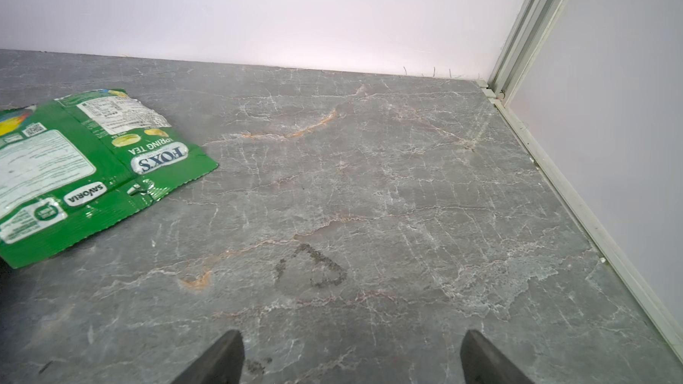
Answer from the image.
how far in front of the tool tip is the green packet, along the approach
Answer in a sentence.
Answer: Along where the gripper points, the separation between its tips and the green packet is 12.4 cm.
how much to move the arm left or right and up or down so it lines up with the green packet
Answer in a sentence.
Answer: Lining the jaws up with the green packet requires a translation of 19.6 cm to the left and 2.9 cm up.
